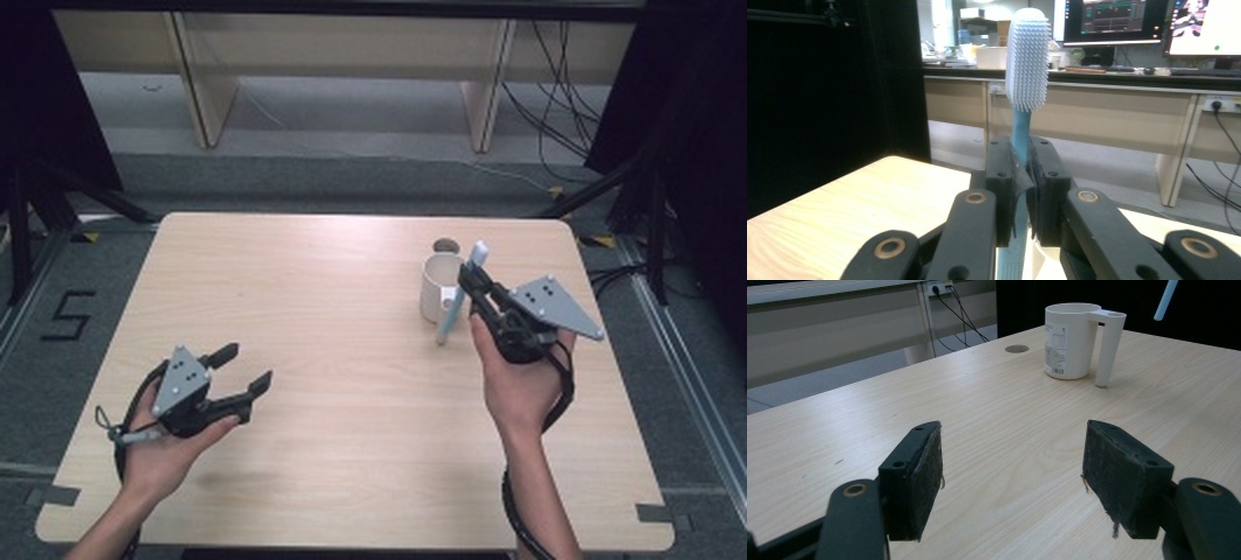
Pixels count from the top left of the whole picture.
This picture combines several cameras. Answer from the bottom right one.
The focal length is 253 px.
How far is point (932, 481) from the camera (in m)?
0.089
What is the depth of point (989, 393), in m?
0.359
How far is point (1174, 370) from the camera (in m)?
0.391
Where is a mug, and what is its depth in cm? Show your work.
Pixel: (1070, 342)
Edge pixels: (1072, 378), (1087, 304)
Size in pixels = √((1087 − 1072)² + (378 − 304)²) = 76 px
True size ≈ 10.9 cm
Distance from the camera = focal length × true size ÷ size in pixels = 253 × 10.9 ÷ 76 = 36.3 cm
